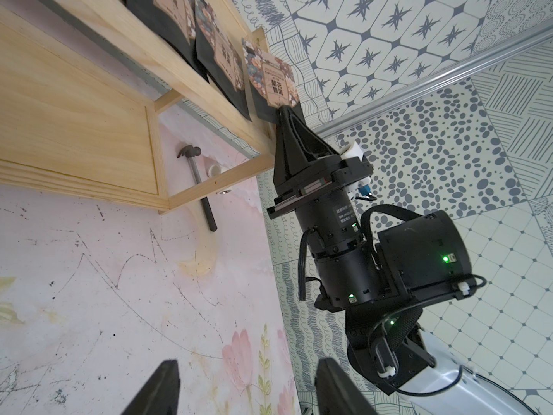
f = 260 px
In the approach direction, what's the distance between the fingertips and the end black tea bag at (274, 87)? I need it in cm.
Looks like 25.7 cm.
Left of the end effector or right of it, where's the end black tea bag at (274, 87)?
The end black tea bag at (274, 87)? right.
